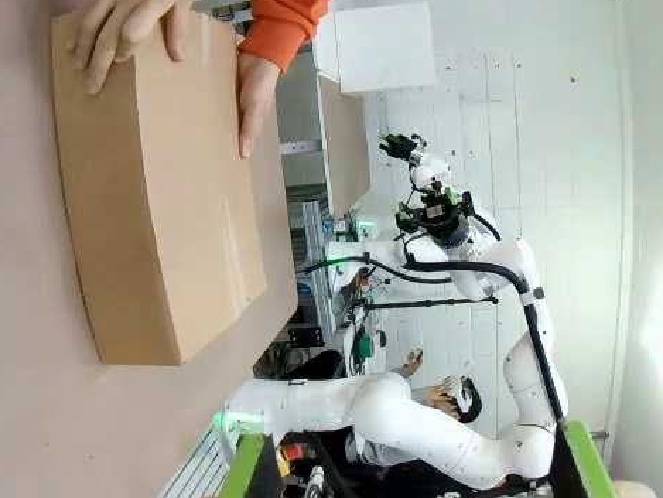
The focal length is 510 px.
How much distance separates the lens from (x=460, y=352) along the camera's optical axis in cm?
336.0

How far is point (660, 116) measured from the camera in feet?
7.729

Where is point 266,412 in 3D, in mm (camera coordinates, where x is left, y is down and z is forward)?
(136, 329, 1002)

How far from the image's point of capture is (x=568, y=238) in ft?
10.192

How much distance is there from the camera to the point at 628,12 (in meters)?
2.493

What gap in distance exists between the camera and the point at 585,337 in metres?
3.233

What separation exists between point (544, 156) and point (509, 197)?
0.353 metres

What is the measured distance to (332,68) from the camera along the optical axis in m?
2.176

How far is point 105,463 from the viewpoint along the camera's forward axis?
46.0 centimetres

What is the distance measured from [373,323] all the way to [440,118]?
1.387 m

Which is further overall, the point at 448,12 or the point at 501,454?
the point at 448,12

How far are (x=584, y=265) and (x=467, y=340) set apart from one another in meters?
0.947

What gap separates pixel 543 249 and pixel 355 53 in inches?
71.96

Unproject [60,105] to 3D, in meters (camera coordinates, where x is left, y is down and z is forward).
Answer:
(0.254, -0.135, 0.421)

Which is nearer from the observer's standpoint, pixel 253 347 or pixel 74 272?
pixel 74 272

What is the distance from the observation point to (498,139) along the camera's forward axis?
307.4 cm

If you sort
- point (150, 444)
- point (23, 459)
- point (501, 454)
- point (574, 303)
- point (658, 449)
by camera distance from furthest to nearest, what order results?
point (574, 303), point (658, 449), point (501, 454), point (150, 444), point (23, 459)

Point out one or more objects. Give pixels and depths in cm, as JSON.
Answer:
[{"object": "worktop", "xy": [10, 429], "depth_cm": 34.5}, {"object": "box", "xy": [159, 188], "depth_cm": 44.7}]
